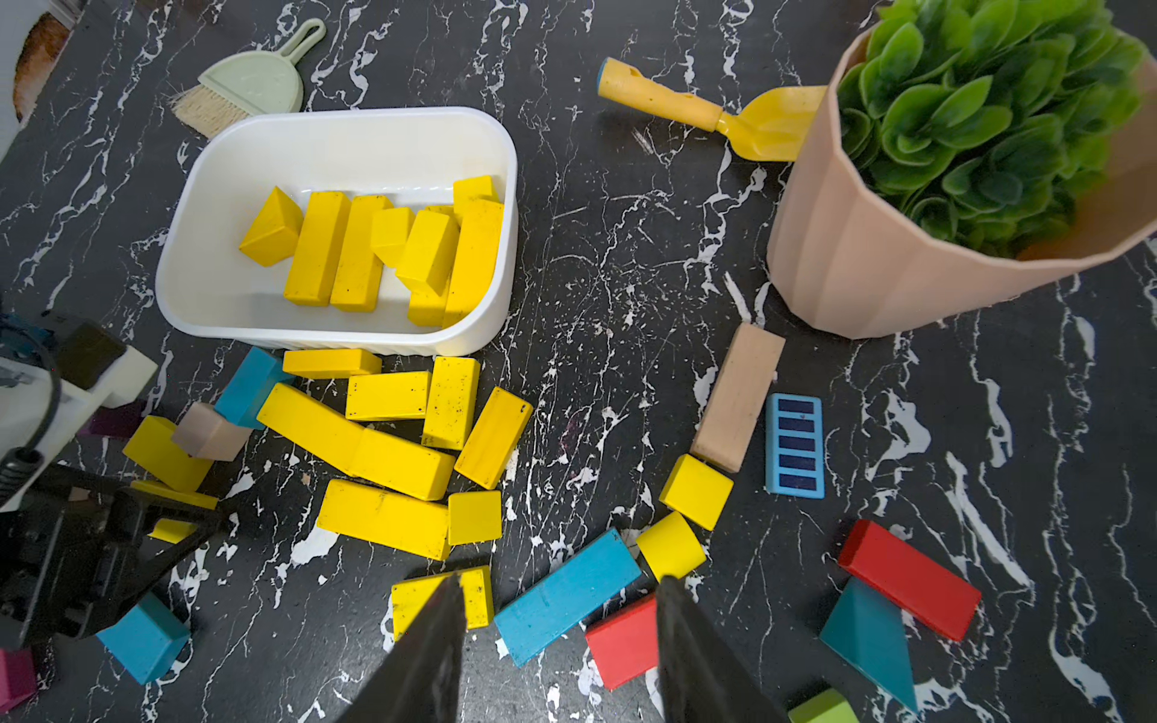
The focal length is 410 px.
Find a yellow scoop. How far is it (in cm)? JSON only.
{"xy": [765, 134], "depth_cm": 31.3}
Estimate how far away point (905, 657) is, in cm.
21.2
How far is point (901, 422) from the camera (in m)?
0.260
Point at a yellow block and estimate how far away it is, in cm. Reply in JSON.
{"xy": [327, 214], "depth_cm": 33.2}
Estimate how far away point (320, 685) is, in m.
0.260
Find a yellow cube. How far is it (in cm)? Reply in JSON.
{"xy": [696, 490], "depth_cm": 23.6}
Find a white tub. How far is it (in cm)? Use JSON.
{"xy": [404, 152], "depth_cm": 31.6}
